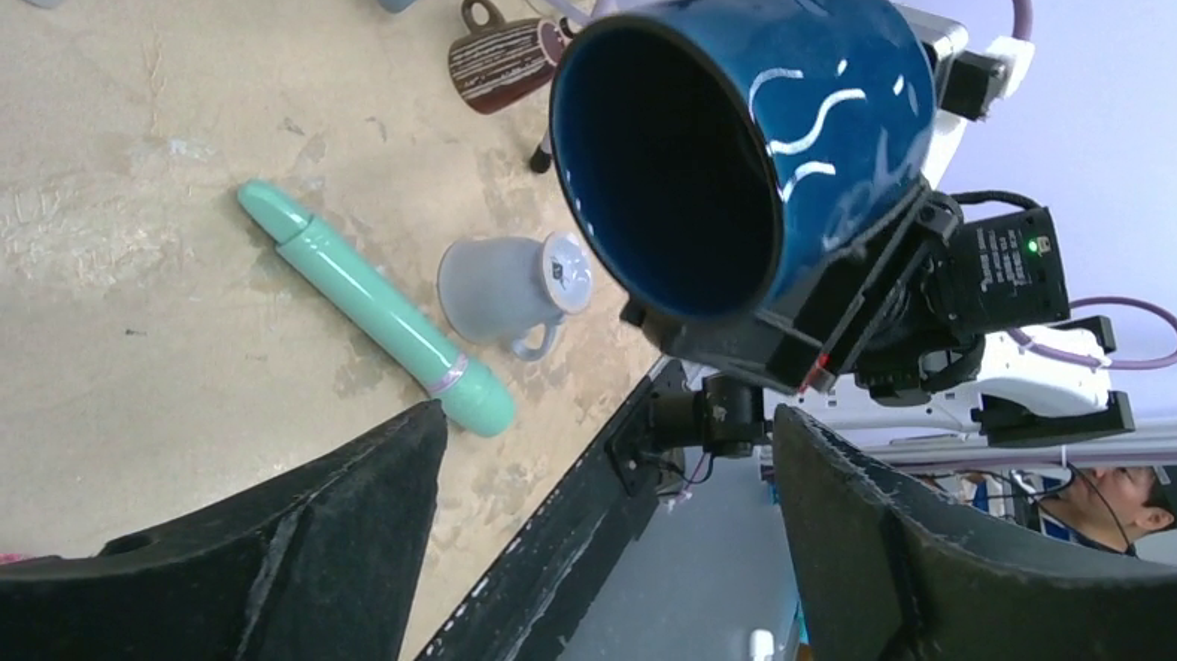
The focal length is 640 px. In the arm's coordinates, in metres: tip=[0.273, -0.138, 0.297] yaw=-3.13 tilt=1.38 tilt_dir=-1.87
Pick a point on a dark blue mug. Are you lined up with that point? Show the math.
Dark blue mug: pixel (745, 94)
Where the gripper would land, going straight down: (81, 478)
Gap right in the image ≈ -0.006 m (measured in the arm's xy plane; from this camera angle, the point appears right of the landing spot)
Gap up in the image ≈ 0.069 m
Image right, in the arm's axes = (cos(yaw), sin(yaw)) = (cos(-3.13), sin(-3.13)) = (-1.000, -0.012)
Image up, in the arm's axes = (-sin(yaw), cos(yaw)) = (0.012, -1.000)
Move = gap right · image right + gap up · image up = -0.006 · (-1.000, -0.012) + 0.069 · (0.012, -1.000) = (0.007, -0.069) m
Goal = tip + move = (0.273, -0.138) + (0.007, -0.069) = (0.280, -0.207) m
Length of the move = √(0.007² + (-0.069)²) = 0.069 m
Lined up (within 0.02 m)? 0.069 ≥ 0.02, so no
